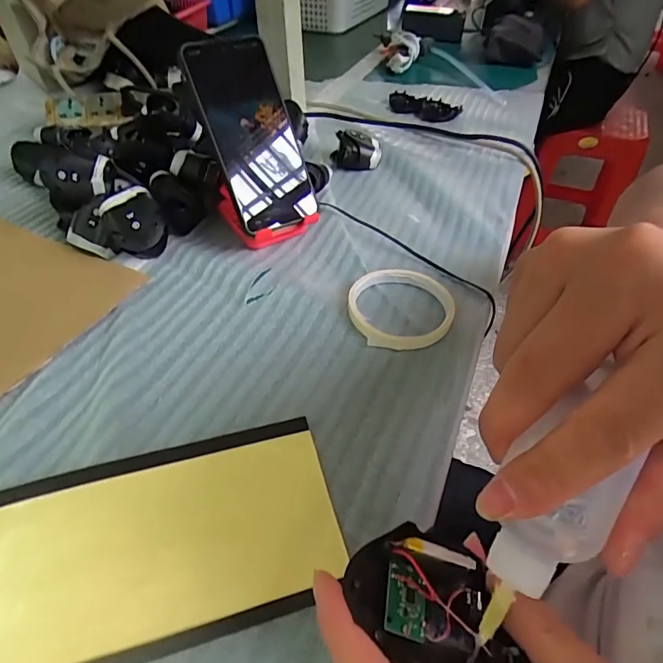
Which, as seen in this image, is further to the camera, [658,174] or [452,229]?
[452,229]

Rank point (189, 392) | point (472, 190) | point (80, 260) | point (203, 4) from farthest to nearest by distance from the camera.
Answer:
point (203, 4) → point (472, 190) → point (80, 260) → point (189, 392)

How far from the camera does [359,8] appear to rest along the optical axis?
117.0 centimetres

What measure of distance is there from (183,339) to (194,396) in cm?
5.8

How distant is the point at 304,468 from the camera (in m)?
0.273

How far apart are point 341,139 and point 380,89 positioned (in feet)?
0.861

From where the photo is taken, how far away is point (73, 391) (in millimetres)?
317

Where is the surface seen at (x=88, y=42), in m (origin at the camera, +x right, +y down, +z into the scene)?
(-0.430, -0.512, 0.790)

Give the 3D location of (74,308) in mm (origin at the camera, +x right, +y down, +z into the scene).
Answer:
(-254, -23, 442)

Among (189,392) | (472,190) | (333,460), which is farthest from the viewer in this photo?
(472,190)

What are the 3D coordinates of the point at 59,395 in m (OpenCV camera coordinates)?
(-0.192, 0.045, 0.314)

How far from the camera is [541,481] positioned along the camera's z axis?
0.432 feet

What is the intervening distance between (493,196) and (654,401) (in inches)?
17.00

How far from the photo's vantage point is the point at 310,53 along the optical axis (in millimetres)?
1109

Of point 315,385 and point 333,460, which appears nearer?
point 333,460

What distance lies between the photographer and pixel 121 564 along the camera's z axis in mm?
233

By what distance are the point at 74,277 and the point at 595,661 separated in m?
0.480

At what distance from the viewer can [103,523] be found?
0.805 feet

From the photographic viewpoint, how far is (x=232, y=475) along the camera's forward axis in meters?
0.267

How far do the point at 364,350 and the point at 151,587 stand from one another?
204mm

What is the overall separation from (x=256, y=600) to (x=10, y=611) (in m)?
0.119

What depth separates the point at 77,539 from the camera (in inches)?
9.47

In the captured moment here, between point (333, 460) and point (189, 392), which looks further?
point (189, 392)
